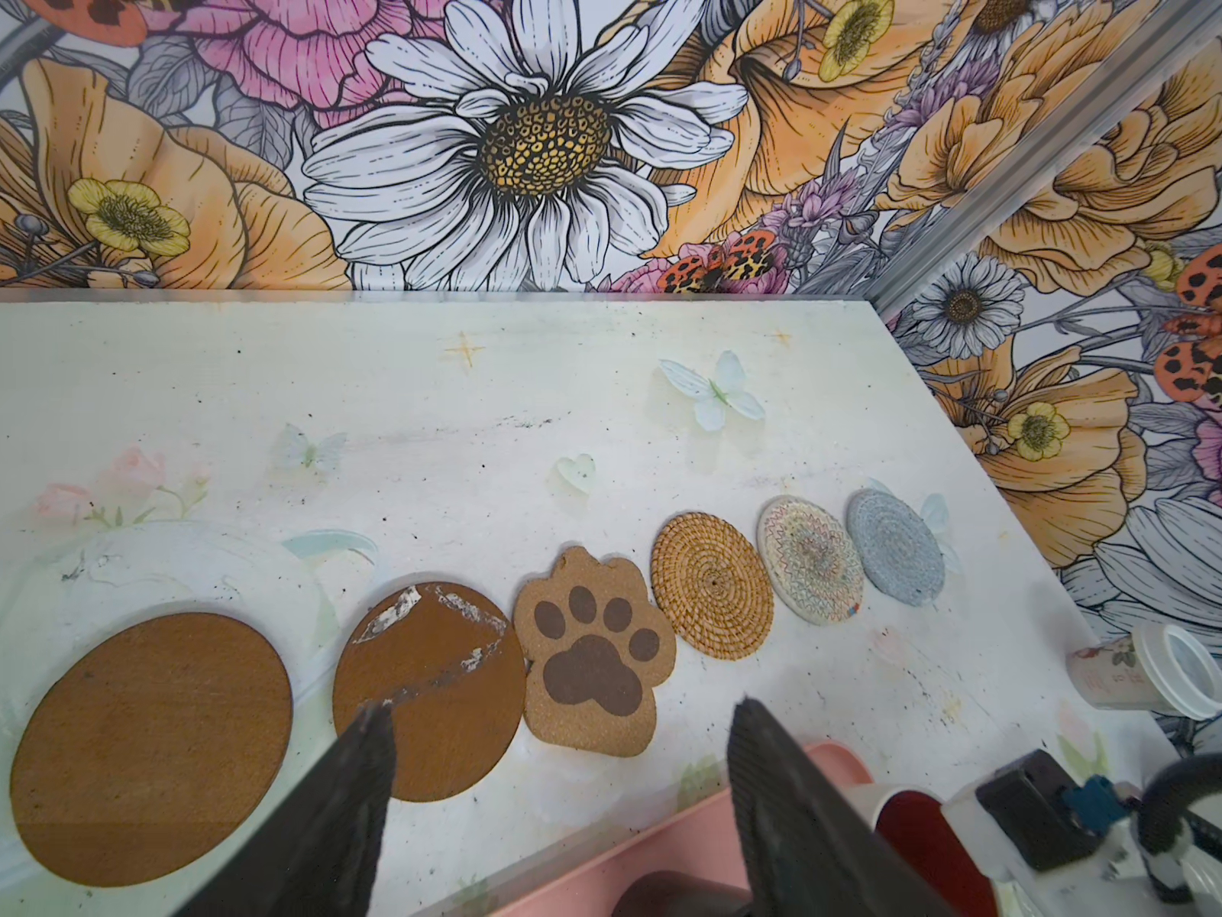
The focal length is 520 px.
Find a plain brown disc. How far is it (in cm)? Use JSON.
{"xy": [153, 735], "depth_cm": 25.1}
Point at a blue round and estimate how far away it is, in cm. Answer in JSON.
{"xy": [894, 548], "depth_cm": 48.4}
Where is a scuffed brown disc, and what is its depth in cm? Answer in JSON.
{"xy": [432, 682], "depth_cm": 29.8}
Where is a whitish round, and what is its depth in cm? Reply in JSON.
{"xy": [810, 559], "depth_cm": 44.2}
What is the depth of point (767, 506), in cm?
46.5
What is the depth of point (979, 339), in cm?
65.7
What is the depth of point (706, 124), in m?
0.42
